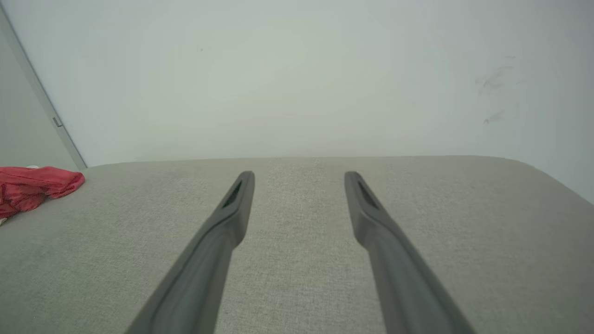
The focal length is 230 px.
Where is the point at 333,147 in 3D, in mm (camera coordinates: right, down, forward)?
(112, -50, 665)

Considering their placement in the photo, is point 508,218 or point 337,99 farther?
point 337,99

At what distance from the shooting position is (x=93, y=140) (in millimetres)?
841

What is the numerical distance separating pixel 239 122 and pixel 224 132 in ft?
0.217

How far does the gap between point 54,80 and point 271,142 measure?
80.5cm

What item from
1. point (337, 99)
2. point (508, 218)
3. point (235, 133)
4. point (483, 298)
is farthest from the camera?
point (235, 133)

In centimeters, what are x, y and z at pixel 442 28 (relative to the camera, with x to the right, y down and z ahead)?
(32.7, -30.4, 49.2)

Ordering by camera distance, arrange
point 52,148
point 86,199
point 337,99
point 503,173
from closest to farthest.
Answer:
point 503,173
point 86,199
point 337,99
point 52,148

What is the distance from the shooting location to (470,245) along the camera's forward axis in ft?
0.803

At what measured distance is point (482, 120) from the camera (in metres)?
0.558

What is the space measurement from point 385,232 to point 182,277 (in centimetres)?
6.3

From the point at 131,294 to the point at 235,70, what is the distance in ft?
1.819

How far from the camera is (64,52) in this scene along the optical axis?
0.691 metres

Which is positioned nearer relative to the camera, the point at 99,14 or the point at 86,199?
the point at 86,199

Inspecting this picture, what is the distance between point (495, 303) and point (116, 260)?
40.8cm

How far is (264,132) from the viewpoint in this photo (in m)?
0.687

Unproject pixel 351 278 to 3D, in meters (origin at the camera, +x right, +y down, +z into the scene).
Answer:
(0.055, 0.114, 0.225)

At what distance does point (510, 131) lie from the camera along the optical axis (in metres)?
0.555

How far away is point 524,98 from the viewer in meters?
0.518

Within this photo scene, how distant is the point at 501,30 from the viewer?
0.471m

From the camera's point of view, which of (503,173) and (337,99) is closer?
(503,173)

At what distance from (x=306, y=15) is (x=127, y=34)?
1.708ft

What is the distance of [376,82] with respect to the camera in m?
0.568
